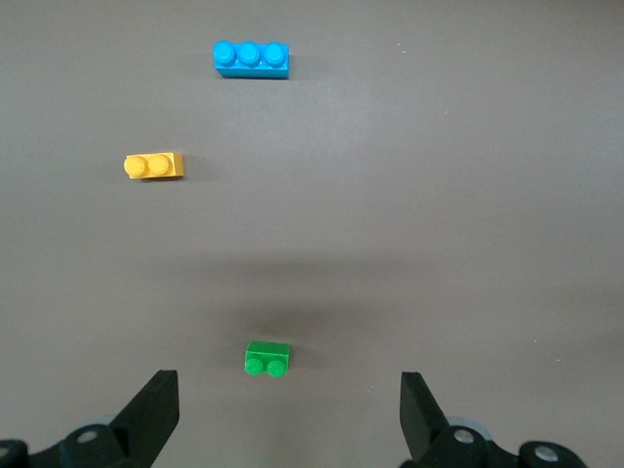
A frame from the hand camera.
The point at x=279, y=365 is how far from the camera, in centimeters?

About 54.7 centimetres

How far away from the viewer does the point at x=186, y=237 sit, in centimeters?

About 55.7 centimetres

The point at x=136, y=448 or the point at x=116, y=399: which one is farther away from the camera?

The point at x=116, y=399

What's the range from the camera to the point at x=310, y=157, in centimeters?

About 54.2 centimetres

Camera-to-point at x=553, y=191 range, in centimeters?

About 55.9 centimetres

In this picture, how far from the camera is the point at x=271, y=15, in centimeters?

About 51.1 centimetres

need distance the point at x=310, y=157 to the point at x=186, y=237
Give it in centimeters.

About 21.6 centimetres

